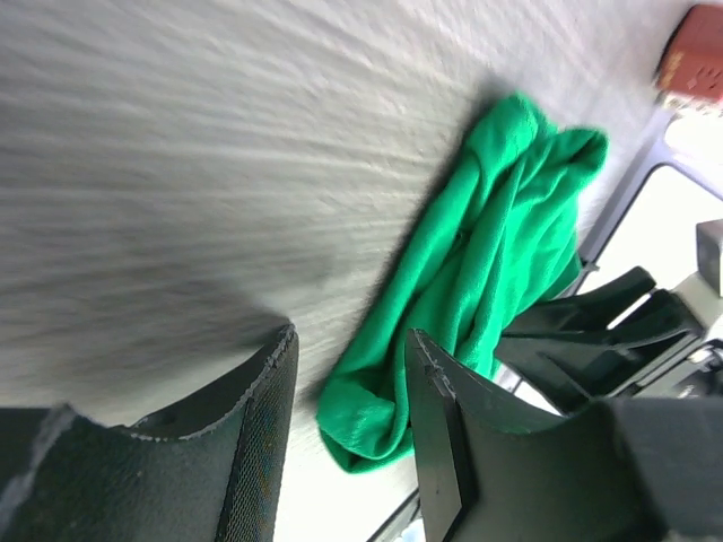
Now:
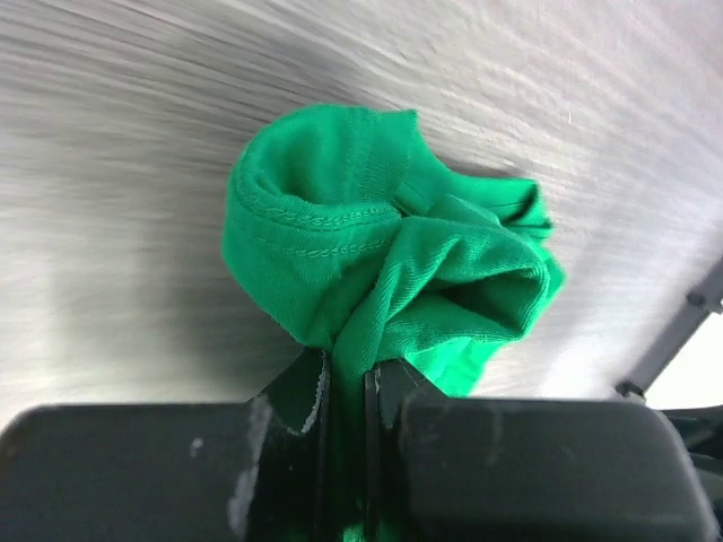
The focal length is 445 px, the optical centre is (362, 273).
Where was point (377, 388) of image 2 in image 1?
on the gripper
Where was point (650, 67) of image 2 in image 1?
[584, 95]
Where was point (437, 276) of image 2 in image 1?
moved
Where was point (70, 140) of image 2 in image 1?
[98, 362]
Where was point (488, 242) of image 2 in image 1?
moved
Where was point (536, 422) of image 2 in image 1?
on the gripper
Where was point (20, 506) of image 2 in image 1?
on the gripper
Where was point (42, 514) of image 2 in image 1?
on the gripper
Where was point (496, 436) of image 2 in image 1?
on the gripper
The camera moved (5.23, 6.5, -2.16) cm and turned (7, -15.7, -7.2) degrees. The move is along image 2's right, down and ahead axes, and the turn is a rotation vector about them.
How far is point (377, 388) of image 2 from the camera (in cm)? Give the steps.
In image 1: it moves with the camera, so can't triangulate
Depth ≈ 8.9 cm
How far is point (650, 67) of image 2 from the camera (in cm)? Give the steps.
In image 1: (584, 95)
Lens distortion: small
Without the rotation = (584, 95) rotated by (-7, 15.7, 7.2) degrees = (774, 168)
Shift in x = 774 - 650 = 124 px
Pixels from centre = 774 - 362 = 412 px
Depth = (focal length · move right - pixels from centre · move ahead) / shift = (445 · 5.23 - 412 · (-2.16)) / 124 = (2327.35 - (-889.92)) / 124 = 3217.27 / 124 = 25.9 cm
